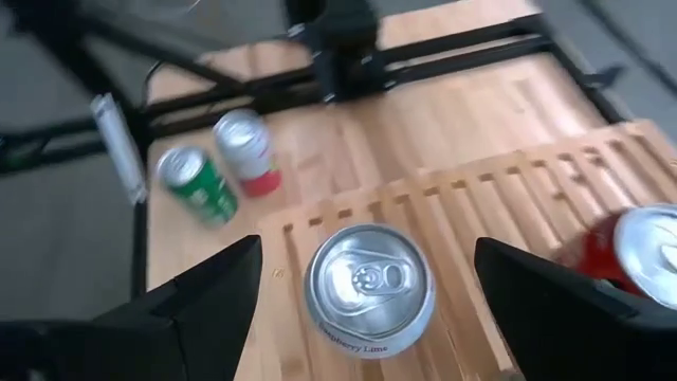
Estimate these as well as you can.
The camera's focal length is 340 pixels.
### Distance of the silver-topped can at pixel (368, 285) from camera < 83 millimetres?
no

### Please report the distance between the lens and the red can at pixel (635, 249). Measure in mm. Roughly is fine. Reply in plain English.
It's 159 millimetres away.

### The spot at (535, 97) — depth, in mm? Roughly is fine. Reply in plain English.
Its depth is about 573 millimetres.

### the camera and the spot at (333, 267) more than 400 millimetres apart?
no

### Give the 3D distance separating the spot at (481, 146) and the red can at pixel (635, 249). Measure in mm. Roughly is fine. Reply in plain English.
About 392 millimetres apart.

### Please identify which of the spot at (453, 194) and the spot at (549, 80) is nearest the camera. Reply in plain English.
the spot at (453, 194)

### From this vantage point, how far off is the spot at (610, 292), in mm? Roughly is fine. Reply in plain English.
About 69 millimetres.

